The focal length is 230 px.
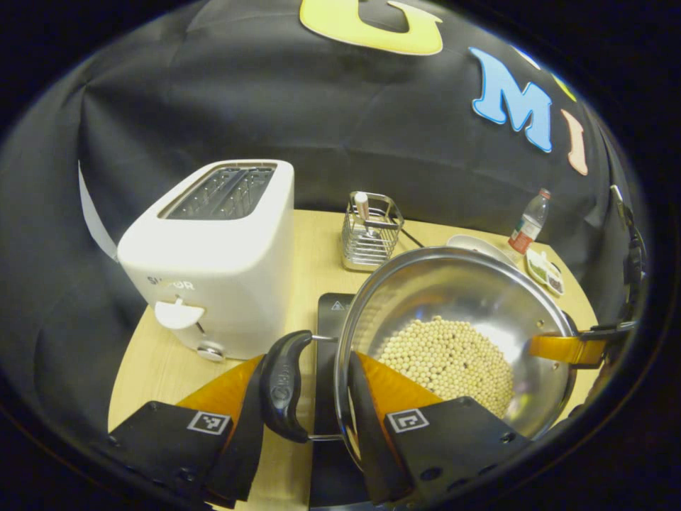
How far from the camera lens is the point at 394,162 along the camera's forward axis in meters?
0.453

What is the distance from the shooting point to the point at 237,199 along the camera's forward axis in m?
0.194

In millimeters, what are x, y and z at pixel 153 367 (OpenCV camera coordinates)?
(-225, 161, 176)

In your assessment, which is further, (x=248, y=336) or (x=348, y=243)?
(x=348, y=243)

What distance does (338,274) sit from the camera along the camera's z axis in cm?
37.6

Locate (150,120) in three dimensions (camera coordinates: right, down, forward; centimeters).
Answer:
(-37.6, -33.4, 26.1)

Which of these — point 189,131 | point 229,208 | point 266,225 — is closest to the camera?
point 266,225

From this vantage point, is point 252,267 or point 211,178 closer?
point 252,267

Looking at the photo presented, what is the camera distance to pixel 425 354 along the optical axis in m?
0.207

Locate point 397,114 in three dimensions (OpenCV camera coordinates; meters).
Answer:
(0.130, -0.321, 0.368)

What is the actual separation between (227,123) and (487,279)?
0.527m

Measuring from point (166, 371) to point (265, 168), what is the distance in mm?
326

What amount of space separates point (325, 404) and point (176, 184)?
54.2 centimetres

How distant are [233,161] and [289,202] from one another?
0.454 ft

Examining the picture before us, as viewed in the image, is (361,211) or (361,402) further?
(361,211)

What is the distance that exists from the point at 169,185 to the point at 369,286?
50.0 cm

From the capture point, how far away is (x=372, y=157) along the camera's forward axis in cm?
44.3

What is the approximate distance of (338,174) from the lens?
46.7 cm

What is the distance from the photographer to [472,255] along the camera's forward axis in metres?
0.240

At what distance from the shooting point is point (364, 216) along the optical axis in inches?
12.13

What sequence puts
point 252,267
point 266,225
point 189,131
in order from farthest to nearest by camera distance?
point 189,131 > point 266,225 > point 252,267

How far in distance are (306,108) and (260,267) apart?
0.387 m

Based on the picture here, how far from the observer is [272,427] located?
7.8 centimetres
